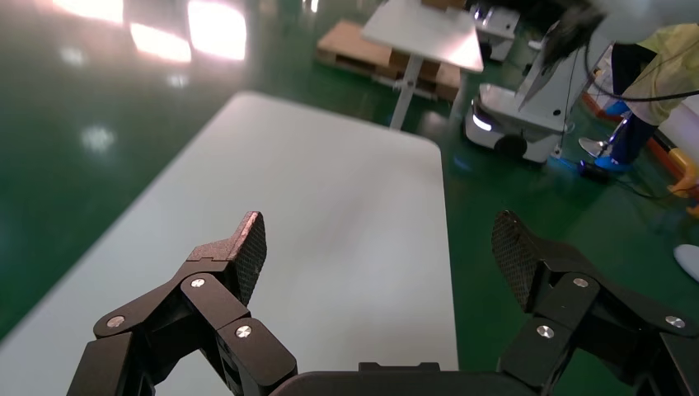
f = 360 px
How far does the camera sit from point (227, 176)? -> around 68.1cm
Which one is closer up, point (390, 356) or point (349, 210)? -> point (390, 356)
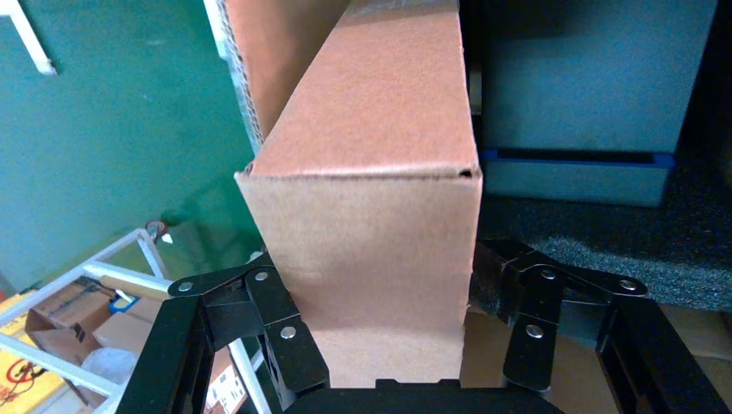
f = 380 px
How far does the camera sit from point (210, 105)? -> around 108.8cm
